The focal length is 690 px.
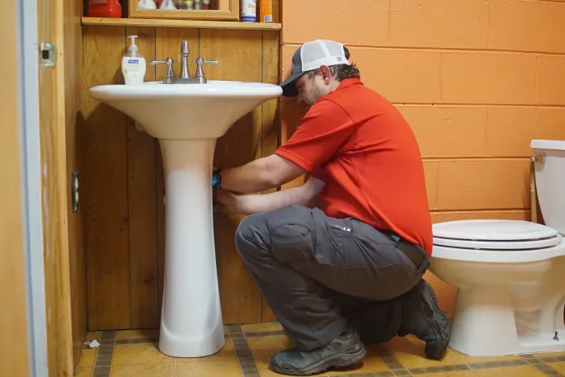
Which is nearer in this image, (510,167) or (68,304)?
(68,304)

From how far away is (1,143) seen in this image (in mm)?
952

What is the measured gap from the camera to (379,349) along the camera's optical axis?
7.45ft

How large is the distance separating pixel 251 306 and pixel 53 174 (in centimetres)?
105

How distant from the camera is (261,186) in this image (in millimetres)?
2143

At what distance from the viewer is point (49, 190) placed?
167 cm

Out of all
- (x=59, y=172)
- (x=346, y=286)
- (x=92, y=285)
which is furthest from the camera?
(x=92, y=285)

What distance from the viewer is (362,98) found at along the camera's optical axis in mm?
2068

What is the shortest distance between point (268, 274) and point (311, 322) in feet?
0.65

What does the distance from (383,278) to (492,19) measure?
113cm

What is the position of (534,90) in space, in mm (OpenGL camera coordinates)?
(958, 373, -2587)

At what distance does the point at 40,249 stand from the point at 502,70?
69.4 inches

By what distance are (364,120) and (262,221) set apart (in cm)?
43

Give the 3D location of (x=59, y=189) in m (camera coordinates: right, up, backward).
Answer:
(-0.54, 0.00, -1.69)

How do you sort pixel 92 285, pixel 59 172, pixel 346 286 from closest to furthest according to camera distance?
pixel 59 172, pixel 346 286, pixel 92 285

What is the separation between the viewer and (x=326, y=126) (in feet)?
6.65

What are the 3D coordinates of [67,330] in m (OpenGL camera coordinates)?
(-0.54, -0.36, -1.73)

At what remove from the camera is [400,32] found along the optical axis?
2.45m

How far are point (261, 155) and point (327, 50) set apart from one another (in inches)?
18.4

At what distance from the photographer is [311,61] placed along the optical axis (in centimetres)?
220

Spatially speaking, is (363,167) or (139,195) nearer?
(363,167)

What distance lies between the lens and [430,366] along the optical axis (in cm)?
211

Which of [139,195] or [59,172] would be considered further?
[139,195]
